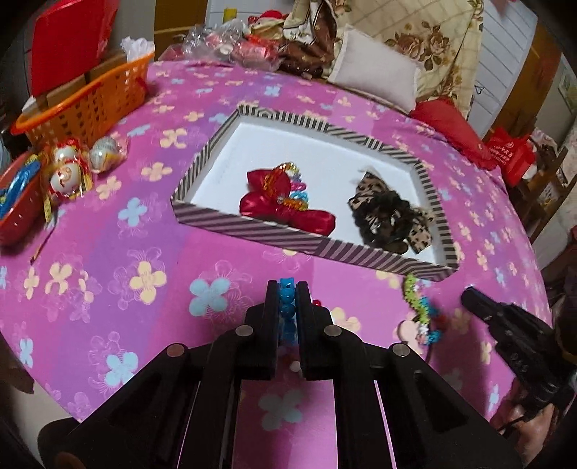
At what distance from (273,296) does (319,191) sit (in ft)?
0.658

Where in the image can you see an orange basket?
[87, 104]

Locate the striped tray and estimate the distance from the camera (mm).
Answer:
[252,231], 203 mm

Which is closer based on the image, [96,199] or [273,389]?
[273,389]

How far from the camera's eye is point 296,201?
8.79 inches

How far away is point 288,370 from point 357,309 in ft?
0.290

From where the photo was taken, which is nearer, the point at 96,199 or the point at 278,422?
the point at 278,422

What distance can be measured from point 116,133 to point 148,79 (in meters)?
0.266

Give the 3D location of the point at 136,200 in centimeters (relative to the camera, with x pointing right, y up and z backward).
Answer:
(-17.7, 4.3, -21.9)

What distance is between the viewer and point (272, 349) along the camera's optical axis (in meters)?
0.072

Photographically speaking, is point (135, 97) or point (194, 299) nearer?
point (194, 299)

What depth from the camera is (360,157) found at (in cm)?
34.5

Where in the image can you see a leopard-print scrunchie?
(389, 220)

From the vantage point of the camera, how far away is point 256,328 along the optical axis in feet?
0.270

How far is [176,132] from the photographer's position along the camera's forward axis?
0.934ft

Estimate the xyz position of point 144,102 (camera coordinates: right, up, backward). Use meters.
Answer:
(-0.319, 0.302, -0.358)

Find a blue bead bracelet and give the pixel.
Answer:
(287, 310)

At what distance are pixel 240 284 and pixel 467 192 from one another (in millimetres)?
567

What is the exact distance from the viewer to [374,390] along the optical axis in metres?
0.049

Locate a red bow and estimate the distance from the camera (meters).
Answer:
[281,205], 0.221 meters

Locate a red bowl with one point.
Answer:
(14,209)

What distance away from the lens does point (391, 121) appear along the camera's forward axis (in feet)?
1.566

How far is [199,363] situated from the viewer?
0.064m
